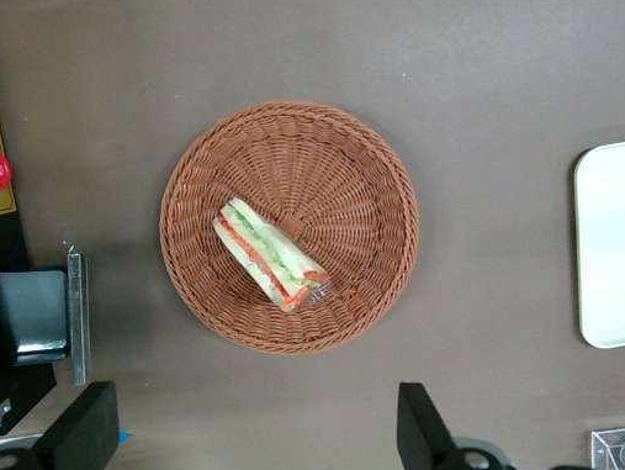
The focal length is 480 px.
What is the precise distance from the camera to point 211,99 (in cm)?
56.0

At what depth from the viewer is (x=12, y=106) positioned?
0.552 meters

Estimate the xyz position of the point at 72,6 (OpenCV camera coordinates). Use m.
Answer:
(-0.274, -0.260, 0.533)

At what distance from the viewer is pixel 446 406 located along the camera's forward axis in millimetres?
658

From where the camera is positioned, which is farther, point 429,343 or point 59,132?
point 429,343

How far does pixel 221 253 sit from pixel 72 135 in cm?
22.8

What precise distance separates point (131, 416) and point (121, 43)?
0.482 m

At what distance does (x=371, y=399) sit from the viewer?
2.136ft

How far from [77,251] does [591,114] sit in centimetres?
65.2

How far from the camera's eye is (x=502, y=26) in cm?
55.5

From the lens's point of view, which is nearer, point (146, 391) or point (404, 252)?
point (404, 252)

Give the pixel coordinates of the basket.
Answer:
(354,181)

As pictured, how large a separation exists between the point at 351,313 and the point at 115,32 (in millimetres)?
429

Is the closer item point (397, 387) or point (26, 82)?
point (26, 82)

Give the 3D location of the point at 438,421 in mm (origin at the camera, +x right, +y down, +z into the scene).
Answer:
(32, 48, 124)

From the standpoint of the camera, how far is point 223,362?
632 millimetres

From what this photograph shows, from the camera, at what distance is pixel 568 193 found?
599mm

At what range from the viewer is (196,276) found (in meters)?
0.571
